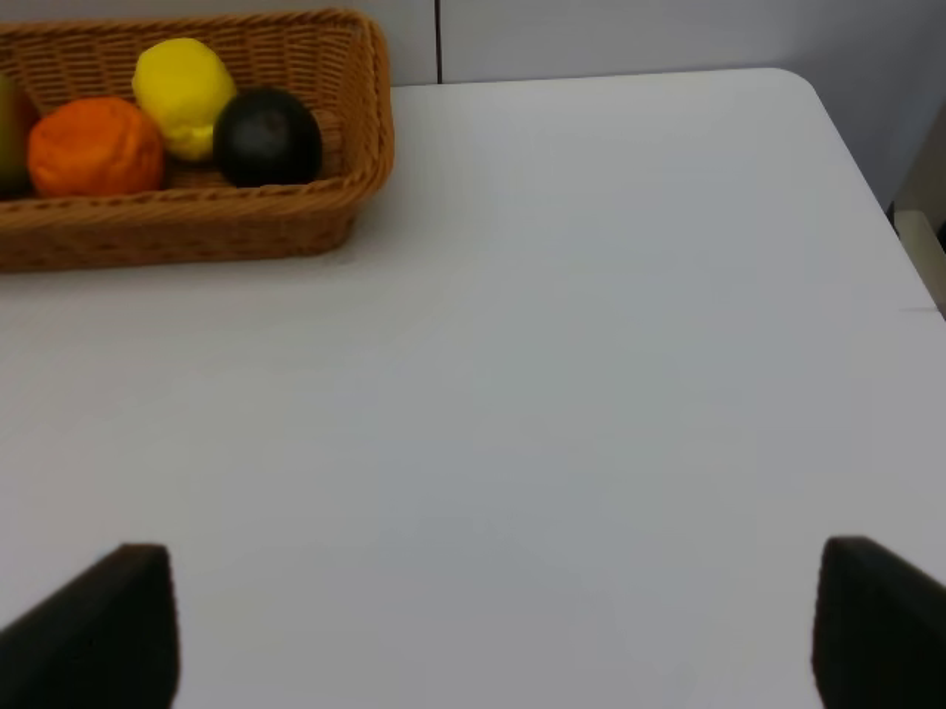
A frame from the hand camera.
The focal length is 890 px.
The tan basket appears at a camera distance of fifty centimetres.
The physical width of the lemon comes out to six centimetres.
